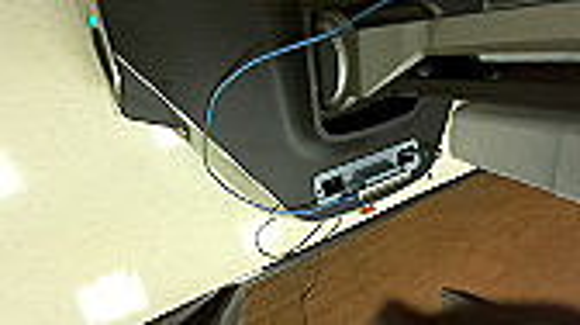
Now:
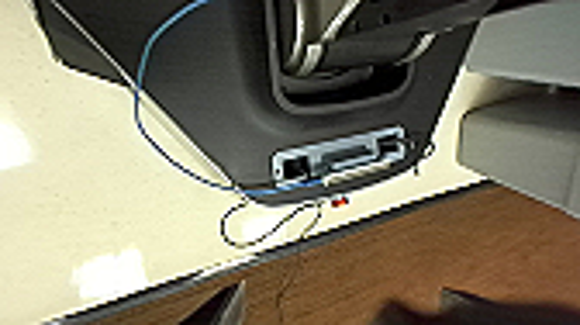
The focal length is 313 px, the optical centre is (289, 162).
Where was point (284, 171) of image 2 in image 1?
[325, 190]
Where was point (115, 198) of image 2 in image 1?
[151, 224]
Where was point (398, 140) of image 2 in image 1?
[415, 151]
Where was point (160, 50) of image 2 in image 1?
[222, 102]
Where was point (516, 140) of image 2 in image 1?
[503, 132]
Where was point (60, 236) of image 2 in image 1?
[103, 266]
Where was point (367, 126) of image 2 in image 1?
[388, 142]
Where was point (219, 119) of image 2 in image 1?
[270, 153]
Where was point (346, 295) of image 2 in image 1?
[363, 288]
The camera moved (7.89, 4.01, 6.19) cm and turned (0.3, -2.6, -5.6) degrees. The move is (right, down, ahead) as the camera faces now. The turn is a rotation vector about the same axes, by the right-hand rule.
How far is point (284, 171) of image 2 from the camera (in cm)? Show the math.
Match in image 1: (325, 190)
Lens distortion: small
Corrected for the turn = (325, 190) rotated by (-0.3, 2.6, 5.6) degrees = (336, 196)
Parallax in x = 336 - 284 = 52 px
Pixels from centre = 336 - 289 = 47 px
Depth = (focal length * move right - pixels from centre * move ahead) / parallax = (313 * 7.89 - 47 * 6.19) / 52 = (2469.57 - 290.93) / 52 = 2178.64 / 52 = 41.9 cm
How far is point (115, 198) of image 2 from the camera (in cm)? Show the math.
Match in image 1: (151, 224)
Lens distortion: small
Corrected for the turn = (151, 224) rotated by (-0.3, 2.6, 5.6) degrees = (162, 212)
Parallax in x = 162 - 115 = 47 px
Pixels from centre = 162 - 289 = -127 px
Depth = (focal length * move right - pixels from centre * move ahead) / parallax = (313 * 7.89 - (-127) * 6.19) / 47 = (2469.57 - (-786.13)) / 47 = 3255.7 / 47 = 69.3 cm
